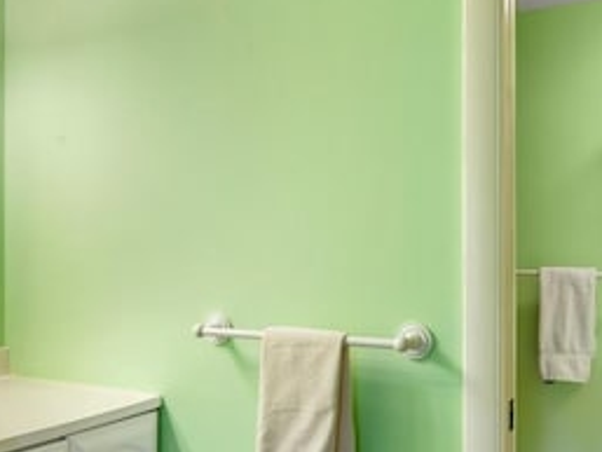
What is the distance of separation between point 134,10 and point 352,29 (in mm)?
617

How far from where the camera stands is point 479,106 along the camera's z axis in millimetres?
1360

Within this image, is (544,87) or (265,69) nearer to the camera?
(265,69)

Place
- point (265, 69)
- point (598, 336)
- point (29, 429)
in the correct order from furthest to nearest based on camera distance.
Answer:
point (598, 336) > point (265, 69) > point (29, 429)

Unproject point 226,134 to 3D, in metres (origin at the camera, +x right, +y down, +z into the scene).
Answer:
(-0.19, -0.22, 1.62)

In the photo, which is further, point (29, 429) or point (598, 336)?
point (598, 336)

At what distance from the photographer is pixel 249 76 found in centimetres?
160

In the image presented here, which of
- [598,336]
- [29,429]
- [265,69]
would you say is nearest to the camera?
[29,429]

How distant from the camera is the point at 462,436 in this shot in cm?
135

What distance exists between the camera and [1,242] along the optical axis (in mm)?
1903

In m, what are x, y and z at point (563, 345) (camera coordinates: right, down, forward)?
(0.92, 0.43, 2.45)

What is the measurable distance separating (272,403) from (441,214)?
531 mm

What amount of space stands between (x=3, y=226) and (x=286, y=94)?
3.18 ft

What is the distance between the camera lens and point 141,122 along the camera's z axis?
5.64 ft

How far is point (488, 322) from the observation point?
52.7 inches

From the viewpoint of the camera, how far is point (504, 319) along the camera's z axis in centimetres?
135

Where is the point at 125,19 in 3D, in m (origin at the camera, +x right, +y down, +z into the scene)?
(-0.47, -0.54, 1.76)

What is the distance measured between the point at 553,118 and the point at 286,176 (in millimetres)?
1553

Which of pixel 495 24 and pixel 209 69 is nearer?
pixel 495 24

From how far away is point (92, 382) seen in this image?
1746mm

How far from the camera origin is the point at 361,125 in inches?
58.4

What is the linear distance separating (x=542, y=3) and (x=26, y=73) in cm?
191

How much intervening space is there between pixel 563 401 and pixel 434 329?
4.82ft
